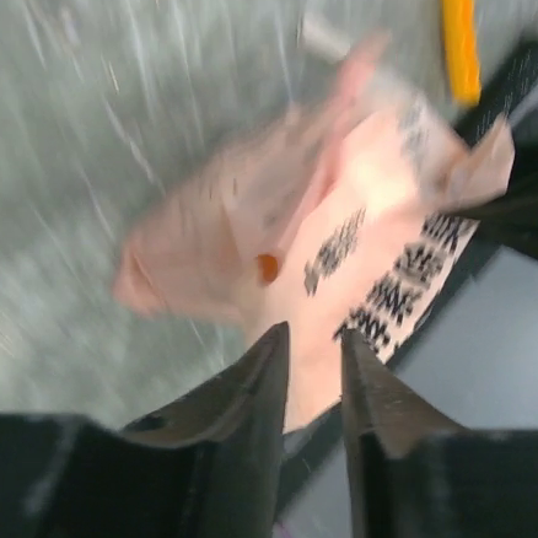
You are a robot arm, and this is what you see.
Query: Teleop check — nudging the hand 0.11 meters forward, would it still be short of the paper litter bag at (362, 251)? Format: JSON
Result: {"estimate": false}
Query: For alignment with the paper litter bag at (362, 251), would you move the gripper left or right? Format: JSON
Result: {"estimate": "right"}
